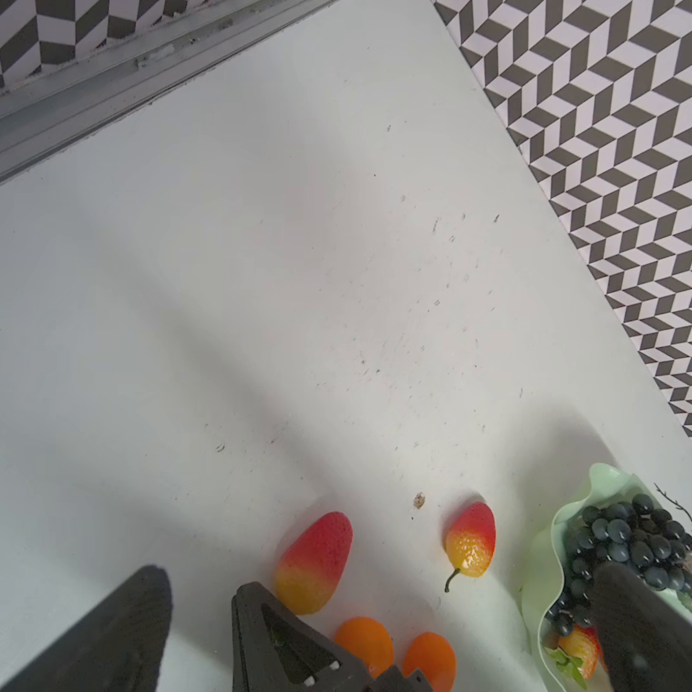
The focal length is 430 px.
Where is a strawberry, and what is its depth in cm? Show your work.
Location: (314, 561)
Opposite edges: (289, 547), (340, 575)
Apparent size = √((340 − 289)² + (575 − 547)²) = 58 px
True size ≈ 3.5 cm
Distance = focal length × true size / apparent size = 430 × 3.5 / 58 = 25.9 cm
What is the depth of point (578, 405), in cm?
48.8
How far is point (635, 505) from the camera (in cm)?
41.0
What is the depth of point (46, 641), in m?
0.21
